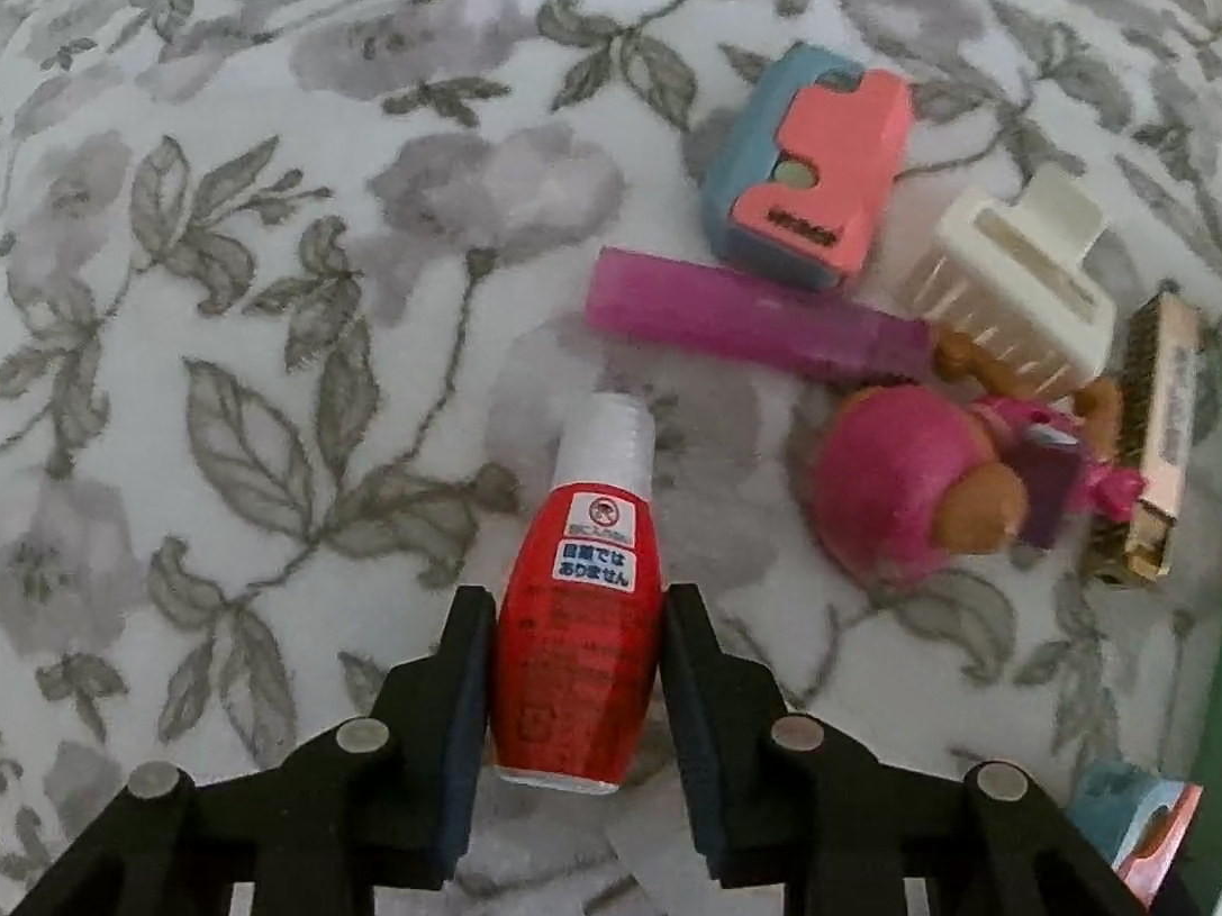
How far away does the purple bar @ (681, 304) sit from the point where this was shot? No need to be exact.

15 centimetres

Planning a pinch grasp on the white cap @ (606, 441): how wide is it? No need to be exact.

2 centimetres

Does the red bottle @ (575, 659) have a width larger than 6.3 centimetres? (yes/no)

No

